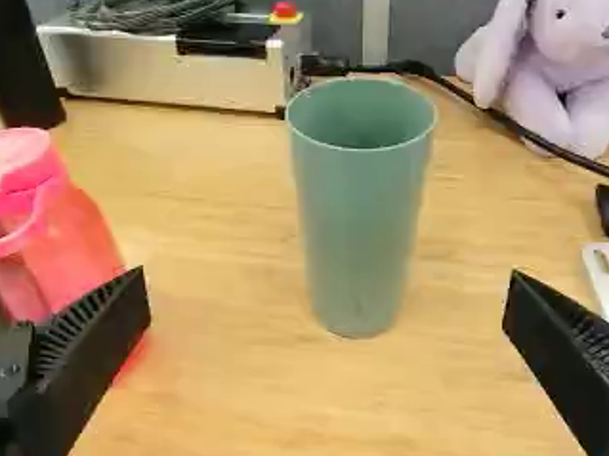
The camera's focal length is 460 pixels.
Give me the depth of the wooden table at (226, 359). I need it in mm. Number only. 319
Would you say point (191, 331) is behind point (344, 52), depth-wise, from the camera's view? nope
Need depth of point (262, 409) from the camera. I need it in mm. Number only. 293
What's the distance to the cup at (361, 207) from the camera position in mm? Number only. 243
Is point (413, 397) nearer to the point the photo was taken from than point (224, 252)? yep
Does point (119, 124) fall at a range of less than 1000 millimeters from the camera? yep
